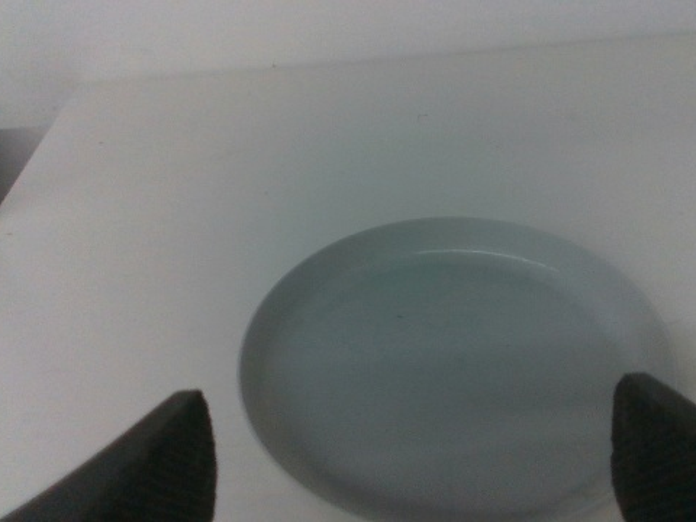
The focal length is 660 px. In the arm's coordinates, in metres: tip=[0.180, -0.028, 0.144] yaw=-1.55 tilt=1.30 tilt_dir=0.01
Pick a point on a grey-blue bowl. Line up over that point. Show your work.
Grey-blue bowl: pixel (440, 361)
Spot straight below the gripper: below the picture
Offset right in the picture ≈ 0.017 m
Offset up in the picture ≈ 0.141 m
Picture right, in the arm's axes = (cos(yaw), sin(yaw)) = (cos(-1.55), sin(-1.55)) = (0.021, -1.000)
Picture up, in the arm's axes = (-sin(yaw), cos(yaw)) = (1.000, 0.021)
Move = offset right × picture right + offset up × picture up = 0.017 × (0.021, -1.000) + 0.141 × (1.000, 0.021) = (0.141, -0.014) m
Target = tip + move = (0.180, -0.028) + (0.141, -0.014) = (0.321, -0.042) m
Length of the move = √(0.141² + (-0.014)²) = 0.142 m
Lined up already (within 0.02 m)? 0.142 ≥ 0.02, so no
